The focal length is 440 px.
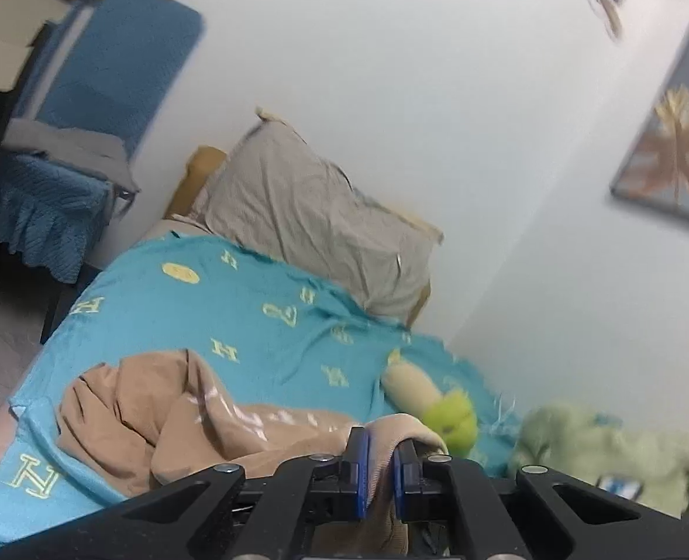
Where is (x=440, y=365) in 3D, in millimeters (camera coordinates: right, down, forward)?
(261, 231, 1154)

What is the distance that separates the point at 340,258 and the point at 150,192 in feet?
2.045

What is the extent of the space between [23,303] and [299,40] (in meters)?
1.084

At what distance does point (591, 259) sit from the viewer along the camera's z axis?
3.971 ft

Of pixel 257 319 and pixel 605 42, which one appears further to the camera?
pixel 605 42

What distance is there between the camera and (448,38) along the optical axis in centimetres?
126.5

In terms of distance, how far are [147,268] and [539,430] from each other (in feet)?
2.217

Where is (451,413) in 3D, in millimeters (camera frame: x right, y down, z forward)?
(169, 210, 652)

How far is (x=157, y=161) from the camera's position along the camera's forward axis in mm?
1199

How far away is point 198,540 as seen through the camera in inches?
2.50

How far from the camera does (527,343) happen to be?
1.301 m

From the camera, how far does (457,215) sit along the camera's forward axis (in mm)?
1457

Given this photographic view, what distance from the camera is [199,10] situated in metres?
1.090

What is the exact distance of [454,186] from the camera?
1.424 meters

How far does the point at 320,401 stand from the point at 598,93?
5.357 feet

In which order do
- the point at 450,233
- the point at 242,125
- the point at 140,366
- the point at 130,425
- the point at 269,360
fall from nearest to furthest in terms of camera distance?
the point at 130,425 → the point at 140,366 → the point at 269,360 → the point at 242,125 → the point at 450,233

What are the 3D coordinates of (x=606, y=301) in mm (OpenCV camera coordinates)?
(755, 44, 1100)

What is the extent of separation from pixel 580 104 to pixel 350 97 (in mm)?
912

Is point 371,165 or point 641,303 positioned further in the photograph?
point 371,165

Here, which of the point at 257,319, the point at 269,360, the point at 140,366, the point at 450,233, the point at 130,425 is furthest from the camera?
the point at 450,233

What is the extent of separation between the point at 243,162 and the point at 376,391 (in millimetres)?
694

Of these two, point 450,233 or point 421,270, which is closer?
point 421,270

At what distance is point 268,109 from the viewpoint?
1226 mm
